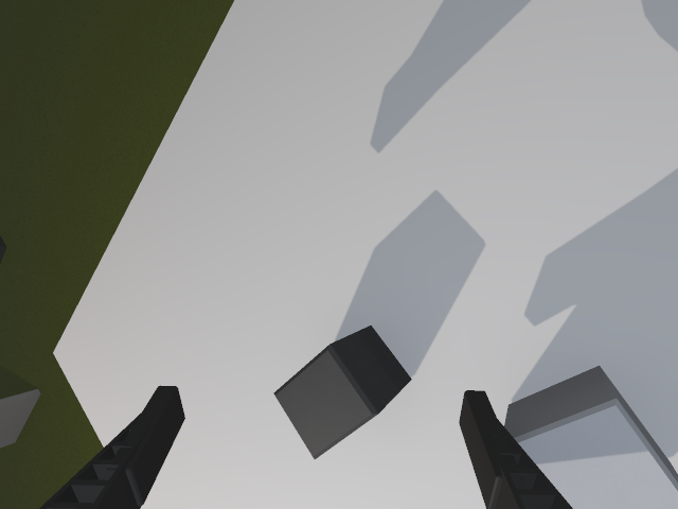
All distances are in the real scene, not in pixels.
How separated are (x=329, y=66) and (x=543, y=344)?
0.168 m

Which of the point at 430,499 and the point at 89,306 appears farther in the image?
the point at 89,306

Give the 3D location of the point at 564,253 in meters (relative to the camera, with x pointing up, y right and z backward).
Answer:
(0.000, 0.090, -0.151)

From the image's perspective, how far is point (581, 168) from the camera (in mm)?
148

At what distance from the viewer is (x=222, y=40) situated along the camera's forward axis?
23.4cm

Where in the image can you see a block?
[341,389]

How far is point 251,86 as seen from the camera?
8.83 inches

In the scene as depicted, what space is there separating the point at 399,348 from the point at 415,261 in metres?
0.043

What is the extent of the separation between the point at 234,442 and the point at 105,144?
2.065 meters

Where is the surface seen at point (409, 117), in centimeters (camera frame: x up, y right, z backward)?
(6.5, 3.4, -18.0)

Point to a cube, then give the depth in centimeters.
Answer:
(593, 445), 11.5 centimeters

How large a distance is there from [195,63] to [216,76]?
1.577 m

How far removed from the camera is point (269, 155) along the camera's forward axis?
21.9cm

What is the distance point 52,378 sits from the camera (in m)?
2.129

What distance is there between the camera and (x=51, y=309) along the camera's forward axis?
2123 mm

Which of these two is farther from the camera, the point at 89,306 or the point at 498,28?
the point at 89,306

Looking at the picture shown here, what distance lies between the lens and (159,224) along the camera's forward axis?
0.869ft

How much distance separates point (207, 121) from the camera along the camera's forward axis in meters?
0.242
